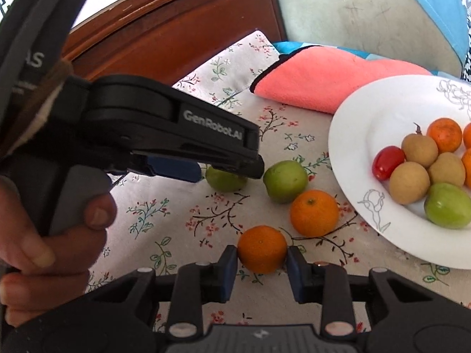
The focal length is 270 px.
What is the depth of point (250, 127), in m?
0.130
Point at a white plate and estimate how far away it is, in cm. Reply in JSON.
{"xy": [375, 116], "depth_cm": 21.8}
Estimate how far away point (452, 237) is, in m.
0.136
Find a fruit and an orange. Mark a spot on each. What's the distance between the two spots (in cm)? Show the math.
Fruit: pixel (314, 213), depth: about 16.2 cm
Orange: pixel (261, 248), depth: about 13.6 cm
Difference in the image plane: about 3.7 cm
Depth difference = 16.2 - 13.6 = 2.6 cm
Total distance = sqrt(difference in the image plane^2 + depth difference^2) = sqrt(3.7^2 + 2.6^2) = 4.5 cm
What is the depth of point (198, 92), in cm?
32.5
